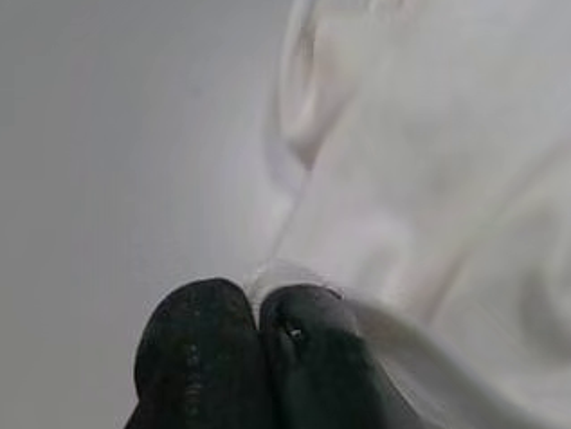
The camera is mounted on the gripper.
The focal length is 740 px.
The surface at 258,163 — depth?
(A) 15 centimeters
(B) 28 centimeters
B
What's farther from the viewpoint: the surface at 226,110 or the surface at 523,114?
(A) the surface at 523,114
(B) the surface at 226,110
B
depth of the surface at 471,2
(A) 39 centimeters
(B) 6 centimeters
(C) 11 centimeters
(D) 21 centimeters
D
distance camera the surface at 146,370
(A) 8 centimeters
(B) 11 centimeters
A
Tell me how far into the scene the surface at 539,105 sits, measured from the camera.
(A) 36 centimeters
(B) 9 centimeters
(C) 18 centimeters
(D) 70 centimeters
C
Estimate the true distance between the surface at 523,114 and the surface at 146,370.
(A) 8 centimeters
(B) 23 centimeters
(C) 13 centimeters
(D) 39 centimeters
C
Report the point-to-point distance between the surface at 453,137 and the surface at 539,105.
2 centimeters
